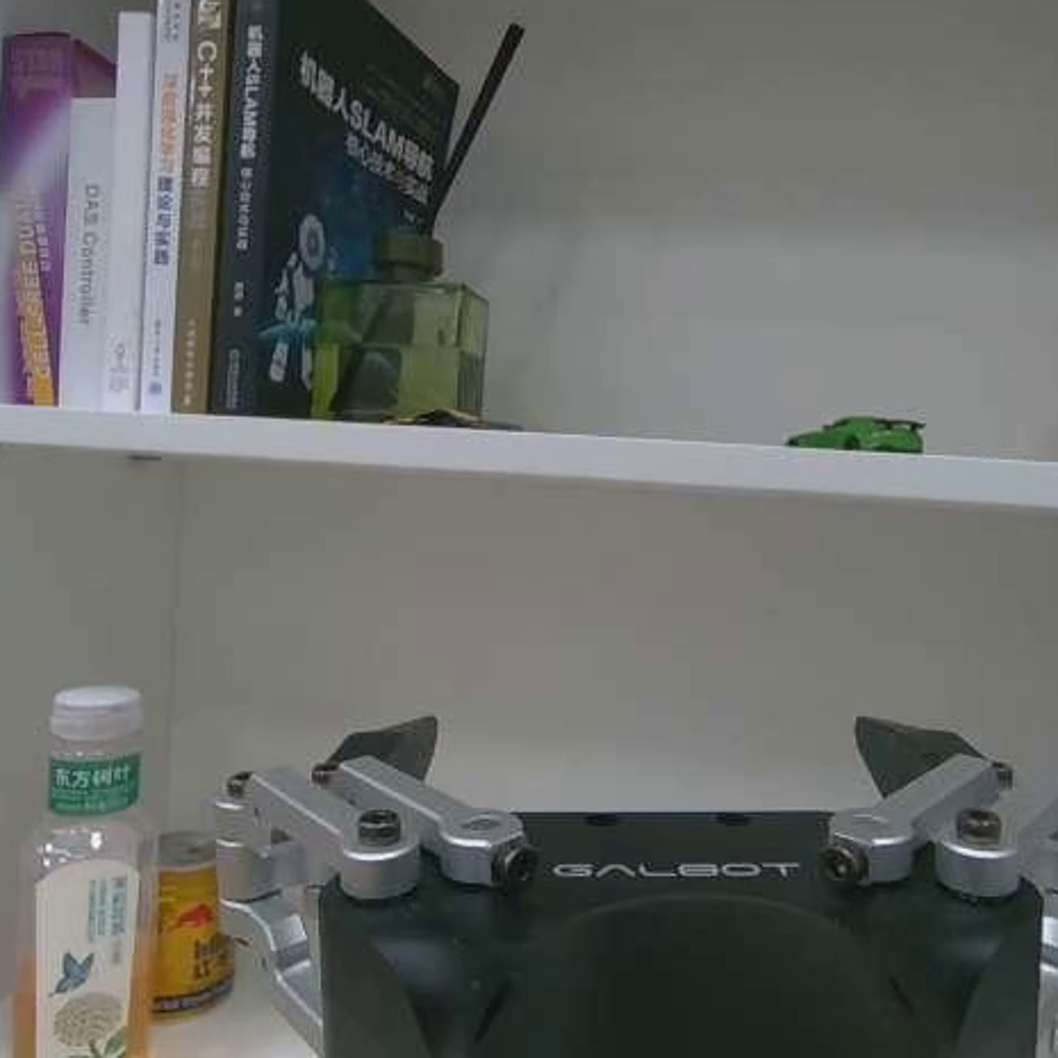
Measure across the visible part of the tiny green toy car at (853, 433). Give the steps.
Physical span ~ 5.4 cm
Endpoints: (813, 431), (923, 437)
Span in the image = sqrt((923 - 813)**2 + (437 - 431)**2) = 110 px
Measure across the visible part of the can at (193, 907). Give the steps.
Physical span ~ 9.9 cm
Endpoints: (193, 833), (193, 1011)
Span in the image = 1011 - 833 = 178 px
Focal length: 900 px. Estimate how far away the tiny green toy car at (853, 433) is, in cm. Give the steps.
Depth = focal length * physical span / span in the image = 900 * 5.4 / 110 = 44.2 cm
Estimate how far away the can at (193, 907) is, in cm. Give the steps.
Depth = focal length * physical span / span in the image = 900 * 9.9 / 178 = 50.1 cm
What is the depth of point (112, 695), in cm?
45.1
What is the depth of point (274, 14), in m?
0.448
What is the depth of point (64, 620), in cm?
55.1
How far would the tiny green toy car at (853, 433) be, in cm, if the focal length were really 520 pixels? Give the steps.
Depth = focal length * physical span / span in the image = 520 * 5.4 / 110 = 25.5 cm
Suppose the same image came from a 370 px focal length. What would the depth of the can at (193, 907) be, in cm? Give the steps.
Depth = focal length * physical span / span in the image = 370 * 9.9 / 178 = 20.6 cm
